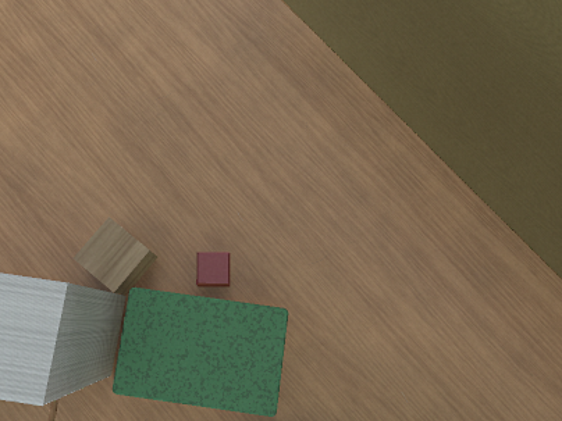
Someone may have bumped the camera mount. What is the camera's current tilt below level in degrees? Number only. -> 77
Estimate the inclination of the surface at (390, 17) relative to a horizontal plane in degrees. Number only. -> 90
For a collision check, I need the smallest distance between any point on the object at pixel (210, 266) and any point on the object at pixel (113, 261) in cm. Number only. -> 3.0
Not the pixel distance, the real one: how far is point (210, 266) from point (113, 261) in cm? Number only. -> 6.5
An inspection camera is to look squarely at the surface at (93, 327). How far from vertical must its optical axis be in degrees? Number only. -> 90
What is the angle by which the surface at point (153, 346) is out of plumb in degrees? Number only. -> 90
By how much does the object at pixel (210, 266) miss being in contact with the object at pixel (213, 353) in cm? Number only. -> 0.8
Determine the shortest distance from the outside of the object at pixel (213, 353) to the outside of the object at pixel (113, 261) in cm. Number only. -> 0.7
